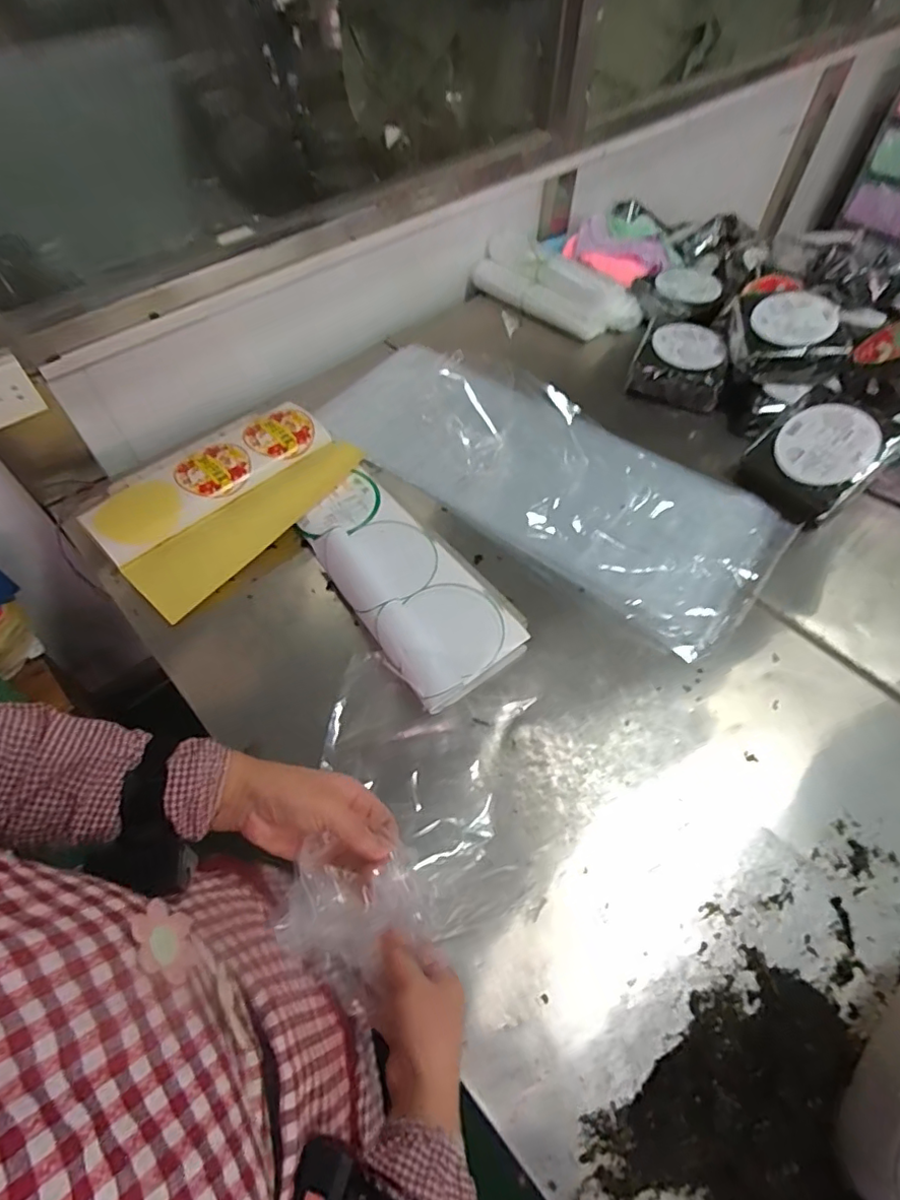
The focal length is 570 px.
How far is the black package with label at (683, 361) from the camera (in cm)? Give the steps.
Opposite edges: (633, 356), (725, 382)
Physical span ≈ 21.0 cm
Span in pixels = √((725 - 633)² + (382 - 356)²) = 96 px
Distance from the camera = focal length × physical span / span in pixels = 570 × 21.0 / 96 = 124.7 cm
